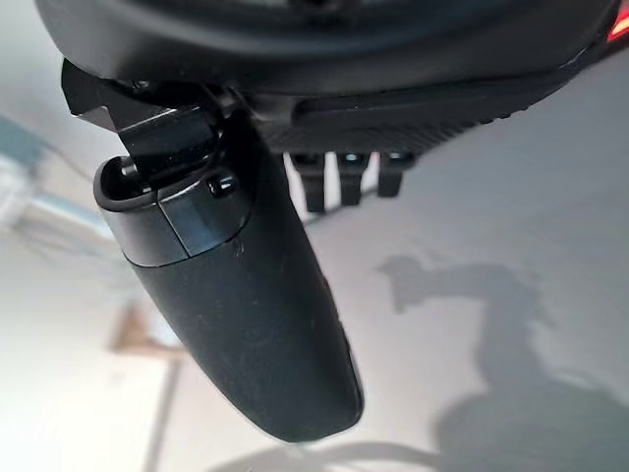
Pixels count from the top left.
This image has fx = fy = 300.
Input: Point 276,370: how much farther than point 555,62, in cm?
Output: Compared with point 555,62, point 276,370 is farther from the lens by 3.7cm.
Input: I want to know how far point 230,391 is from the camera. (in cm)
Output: The camera is separated from point 230,391 by 8.3cm.
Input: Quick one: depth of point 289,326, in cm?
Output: The camera is separated from point 289,326 by 7.4cm.
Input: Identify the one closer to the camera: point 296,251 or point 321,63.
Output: Of point 296,251 and point 321,63, the shallower in depth is point 321,63.
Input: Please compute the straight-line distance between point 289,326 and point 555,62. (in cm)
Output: A string stretched from point 289,326 to point 555,62 would measure 7.0cm.
